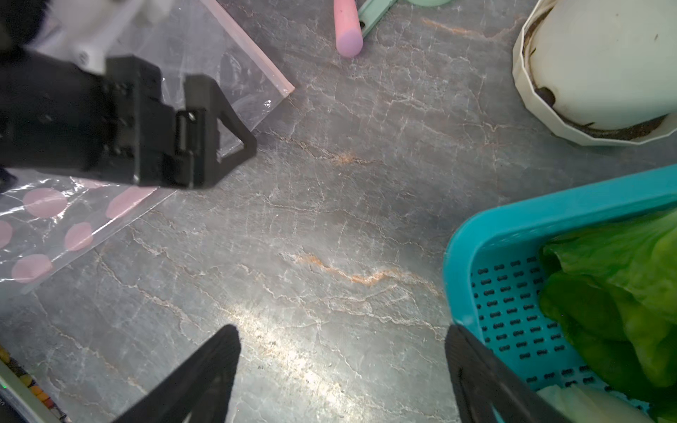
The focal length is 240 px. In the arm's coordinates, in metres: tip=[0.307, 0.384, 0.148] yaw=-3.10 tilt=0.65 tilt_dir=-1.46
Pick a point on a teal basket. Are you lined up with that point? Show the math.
Teal basket: at (494, 278)
Spot straight below the gripper: (348, 290)
Gap right in the image ≈ 0.134 m
Gap up in the image ≈ 0.012 m
Image right, in the arm's axes = (cos(yaw), sin(yaw)) = (cos(-3.10), sin(-3.10)) = (-0.999, -0.042)
Image up, in the arm's axes = (-sin(yaw), cos(yaw)) = (0.042, -0.999)
Move = gap right × image right + gap up × image up = 0.134 × (-0.999, -0.042) + 0.012 × (0.042, -0.999) = (-0.133, -0.018) m
Goal = tip + move = (0.307, 0.384) + (-0.133, -0.018) = (0.174, 0.366) m
Length of the move = √((-0.133)² + (-0.018)²) = 0.134 m
Lined up (within 0.02 m)? 0.134 ≥ 0.02, so no
